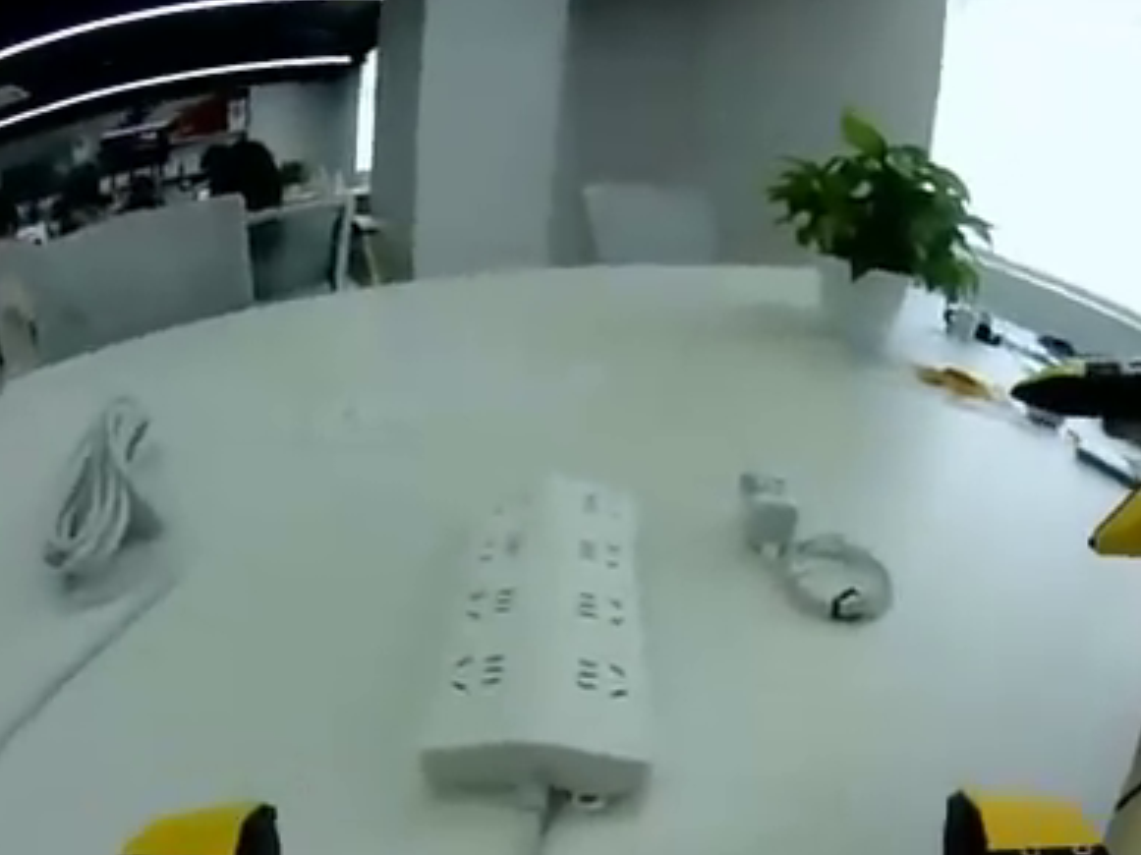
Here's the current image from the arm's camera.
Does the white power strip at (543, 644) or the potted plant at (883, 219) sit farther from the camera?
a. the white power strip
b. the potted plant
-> b
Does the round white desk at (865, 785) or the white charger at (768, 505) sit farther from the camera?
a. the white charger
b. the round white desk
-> a
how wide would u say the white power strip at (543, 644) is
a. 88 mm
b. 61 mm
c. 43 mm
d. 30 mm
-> a
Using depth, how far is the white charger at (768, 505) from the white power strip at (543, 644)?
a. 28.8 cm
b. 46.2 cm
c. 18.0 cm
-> c
